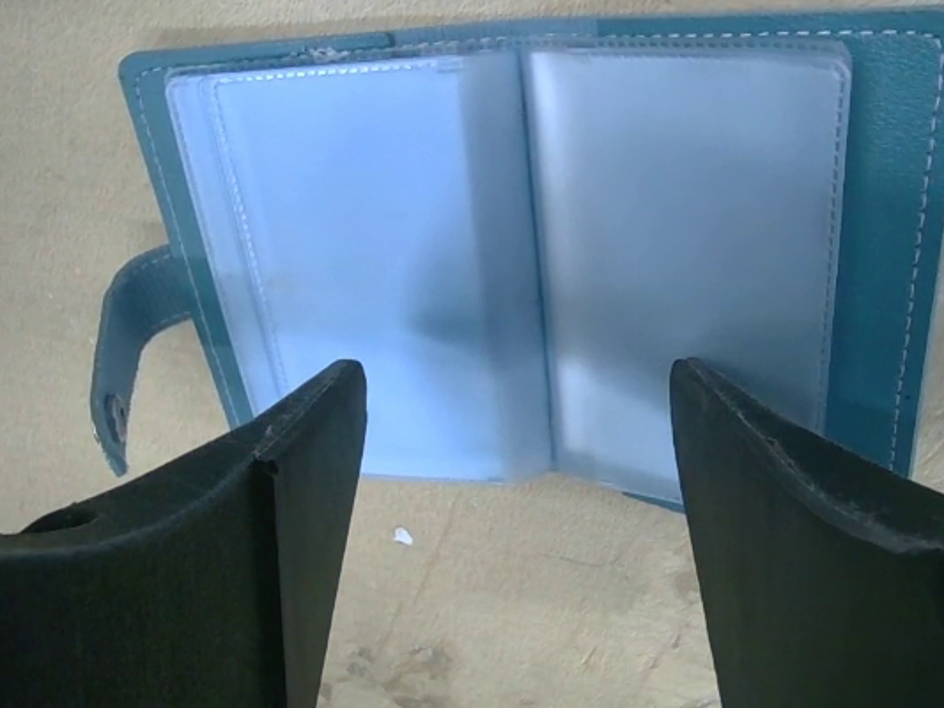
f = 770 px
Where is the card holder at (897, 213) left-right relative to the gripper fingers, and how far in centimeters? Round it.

Maybe 7 cm right.

